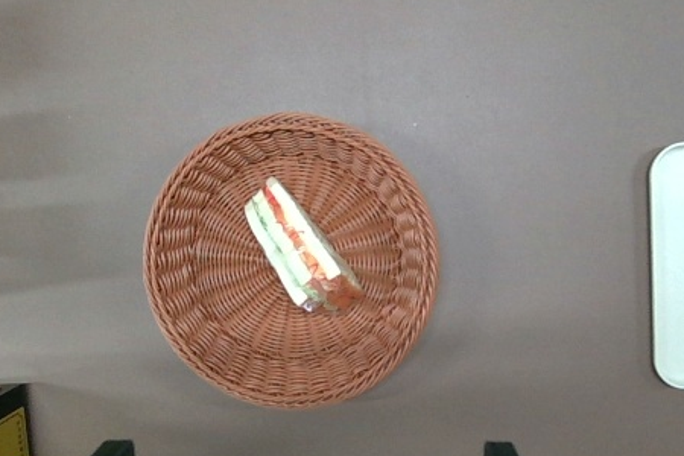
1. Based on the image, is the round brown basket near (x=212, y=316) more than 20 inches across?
No.
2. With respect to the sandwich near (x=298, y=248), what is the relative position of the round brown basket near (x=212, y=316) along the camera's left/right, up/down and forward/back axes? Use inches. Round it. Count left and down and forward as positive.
[4, 3, 4]
